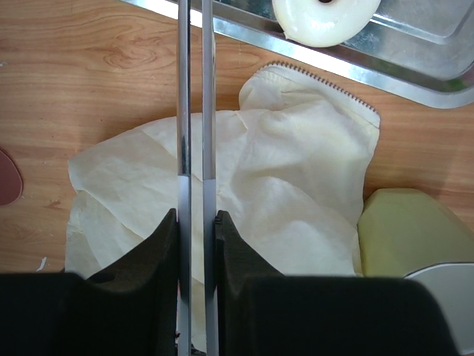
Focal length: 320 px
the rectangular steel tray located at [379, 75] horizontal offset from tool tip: 129 mm to the right
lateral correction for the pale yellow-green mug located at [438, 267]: right
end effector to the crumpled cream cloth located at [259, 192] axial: 59 mm
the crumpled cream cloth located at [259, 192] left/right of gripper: right
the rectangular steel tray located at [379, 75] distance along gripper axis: 129 mm
